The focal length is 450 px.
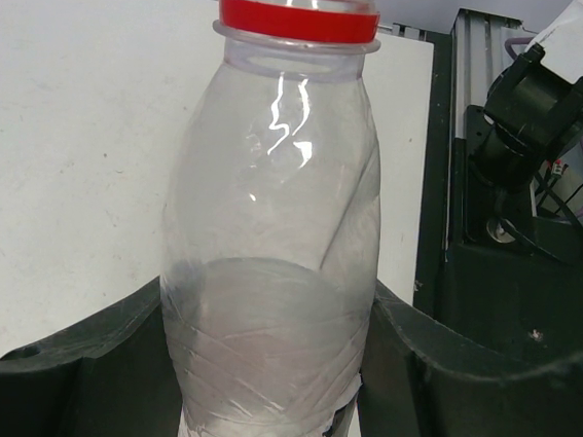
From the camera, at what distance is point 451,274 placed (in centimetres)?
42.4

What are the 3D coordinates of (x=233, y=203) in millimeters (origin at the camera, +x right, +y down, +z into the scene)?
(-11, -3, 88)

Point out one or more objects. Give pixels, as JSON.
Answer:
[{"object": "clear bottle", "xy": [271, 225]}, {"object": "red ring", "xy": [298, 16]}]

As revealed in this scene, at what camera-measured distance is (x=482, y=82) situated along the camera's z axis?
0.58 m

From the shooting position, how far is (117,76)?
539 mm

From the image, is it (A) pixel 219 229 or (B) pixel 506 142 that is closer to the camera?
(A) pixel 219 229

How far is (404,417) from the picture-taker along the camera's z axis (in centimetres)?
7.7

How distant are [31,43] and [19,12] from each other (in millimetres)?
72

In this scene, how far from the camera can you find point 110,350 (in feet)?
0.25

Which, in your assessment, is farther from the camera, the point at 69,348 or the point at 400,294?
the point at 400,294

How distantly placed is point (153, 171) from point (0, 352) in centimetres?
21.4

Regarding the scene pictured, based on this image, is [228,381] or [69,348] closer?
[69,348]

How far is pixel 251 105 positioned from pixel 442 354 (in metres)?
0.06

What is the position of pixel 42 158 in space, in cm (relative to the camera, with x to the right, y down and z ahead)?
(-26.2, -6.3, 46.3)

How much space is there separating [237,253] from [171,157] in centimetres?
41.1

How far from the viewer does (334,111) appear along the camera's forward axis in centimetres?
8.7

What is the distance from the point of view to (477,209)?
1.516ft

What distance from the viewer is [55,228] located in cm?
41.9
